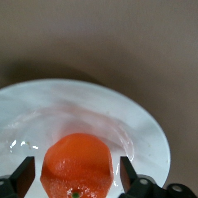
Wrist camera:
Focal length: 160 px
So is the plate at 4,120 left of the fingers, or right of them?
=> left
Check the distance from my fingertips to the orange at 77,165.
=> approximately 3.1 cm
